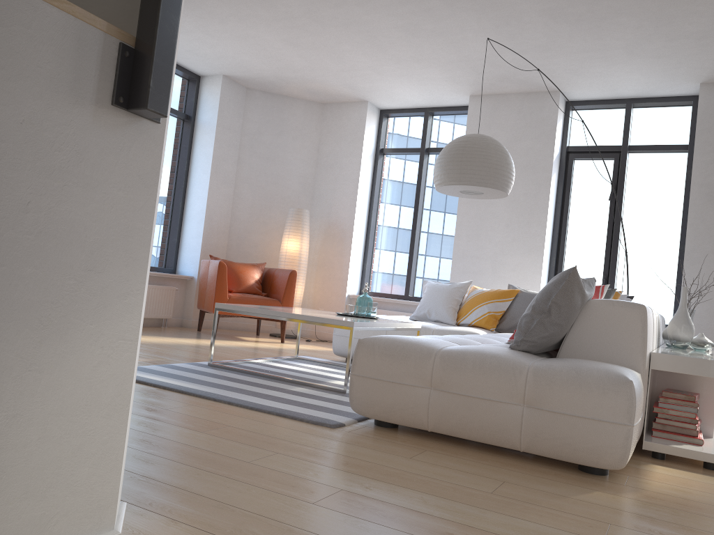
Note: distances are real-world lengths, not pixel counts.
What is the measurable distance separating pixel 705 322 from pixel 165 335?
5124mm

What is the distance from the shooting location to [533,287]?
651 centimetres

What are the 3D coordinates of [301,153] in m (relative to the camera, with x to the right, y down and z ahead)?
(-0.71, -1.45, 7.87)

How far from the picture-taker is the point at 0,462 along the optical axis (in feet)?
3.30

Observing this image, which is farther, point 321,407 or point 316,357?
point 316,357

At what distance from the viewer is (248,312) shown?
411 centimetres

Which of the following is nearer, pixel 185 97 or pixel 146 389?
pixel 146 389

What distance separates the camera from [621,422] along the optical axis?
93.4 inches

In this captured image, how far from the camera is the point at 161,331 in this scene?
6342 millimetres

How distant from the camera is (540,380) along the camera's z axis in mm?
2536

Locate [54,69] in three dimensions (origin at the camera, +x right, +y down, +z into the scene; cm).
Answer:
(-51, -33, 103)

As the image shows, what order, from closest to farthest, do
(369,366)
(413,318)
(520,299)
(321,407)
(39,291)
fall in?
(39,291) < (369,366) < (321,407) < (520,299) < (413,318)

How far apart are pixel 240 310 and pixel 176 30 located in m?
3.08

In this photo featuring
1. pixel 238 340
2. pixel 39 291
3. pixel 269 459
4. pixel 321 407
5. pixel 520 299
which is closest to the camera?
pixel 39 291

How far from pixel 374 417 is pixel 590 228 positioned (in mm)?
4711

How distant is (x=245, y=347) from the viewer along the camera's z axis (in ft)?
18.8

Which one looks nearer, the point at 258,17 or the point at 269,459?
the point at 269,459

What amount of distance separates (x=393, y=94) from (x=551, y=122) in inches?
72.8

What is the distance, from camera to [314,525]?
5.32ft

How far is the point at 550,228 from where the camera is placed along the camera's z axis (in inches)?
263

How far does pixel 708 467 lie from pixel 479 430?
3.68 feet

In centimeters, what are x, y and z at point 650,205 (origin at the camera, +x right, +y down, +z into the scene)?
(308, -65, 648)

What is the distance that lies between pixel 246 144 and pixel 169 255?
1.66 metres
